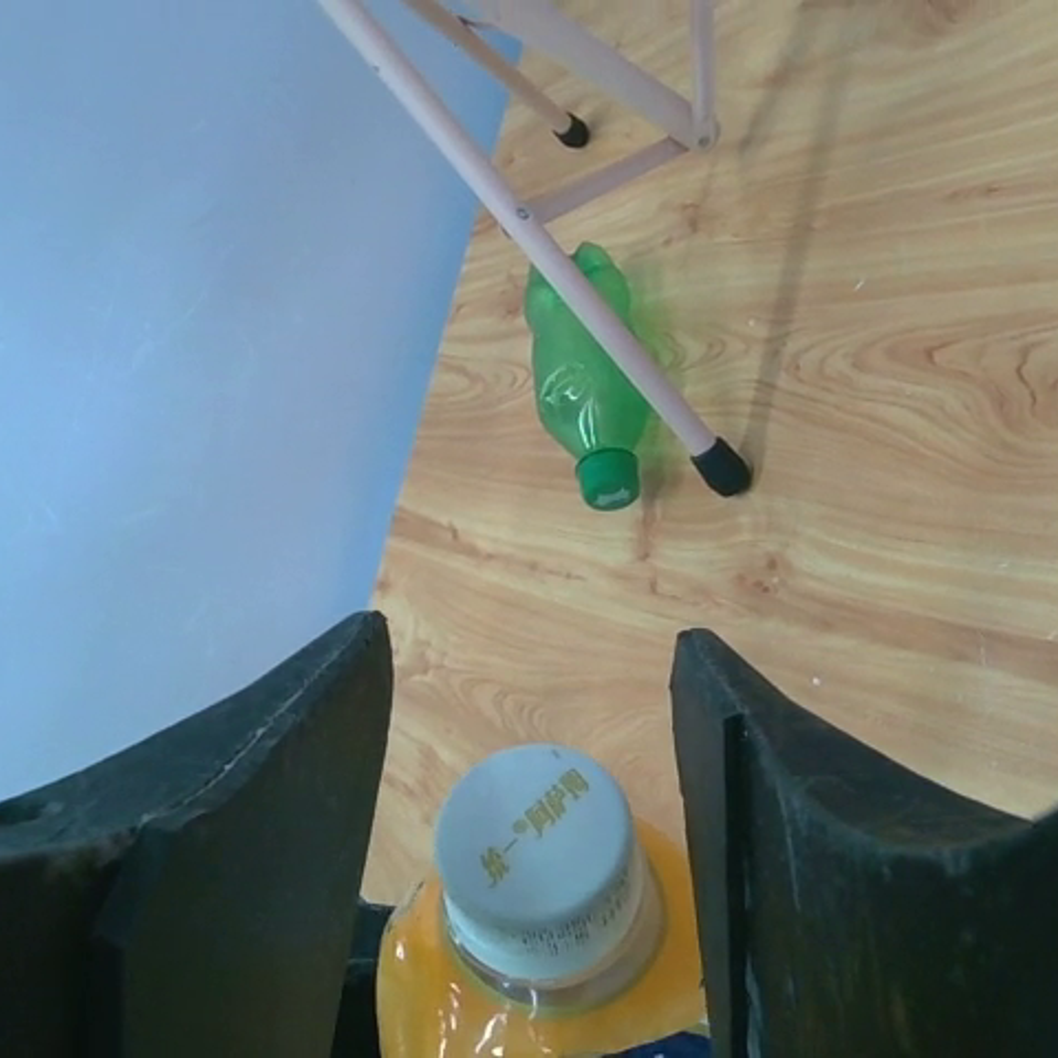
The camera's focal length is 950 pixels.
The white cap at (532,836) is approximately 2.8 cm in width.
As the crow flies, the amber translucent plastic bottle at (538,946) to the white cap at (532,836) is 1.4 cm.
